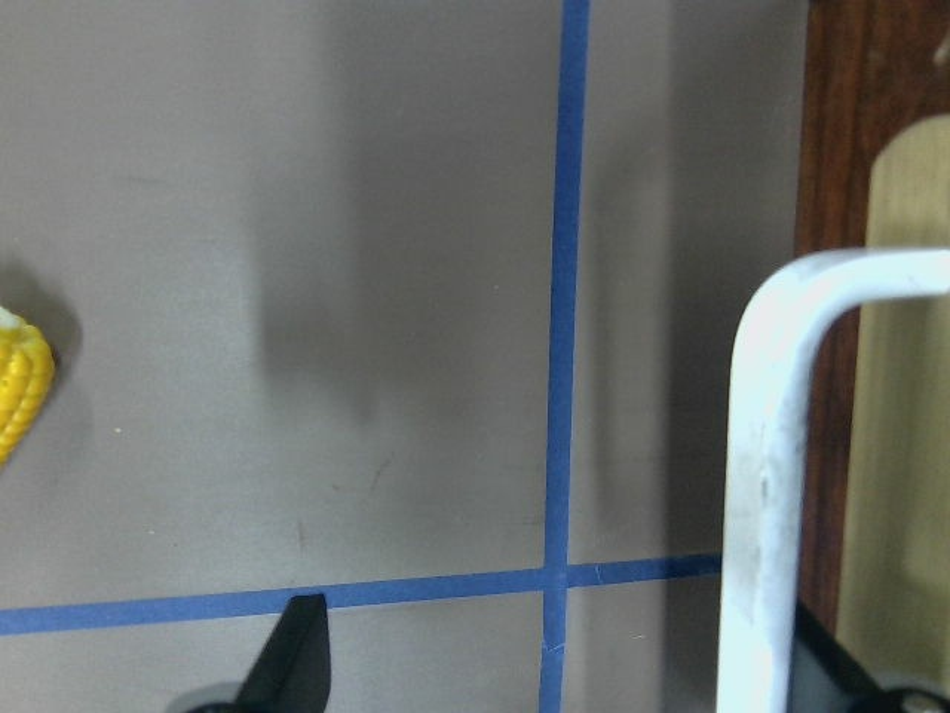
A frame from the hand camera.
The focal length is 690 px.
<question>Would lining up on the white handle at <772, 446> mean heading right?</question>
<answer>Yep.</answer>
